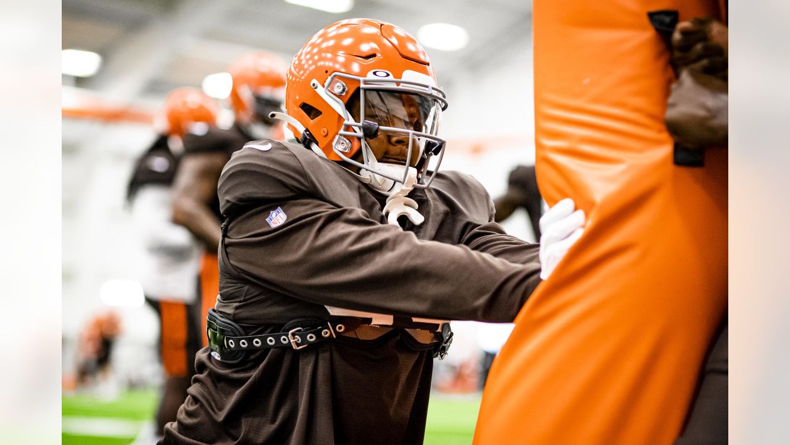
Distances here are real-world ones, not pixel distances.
Operator: Kindly provide the distance between the spot at pixel (616, 127) and the spot at pixel (354, 38). A rough figure will do. Say it as you would aloud.
Robot: two feet
Operator: If I'm looking through this camera, how far away is the tinted visor? A rough figure will do. Say it as you would aloud.
Robot: eight feet
Operator: Give the depth of the white football glove relative to the camera. A rough figure will do. Say it as you would aloud.
Robot: seven feet
Operator: Is the spot at pixel (354, 38) at less than 20 feet from the camera?
Robot: yes
Operator: Is the spot at pixel (616, 127) less than 4.8 feet from the camera?
Robot: no
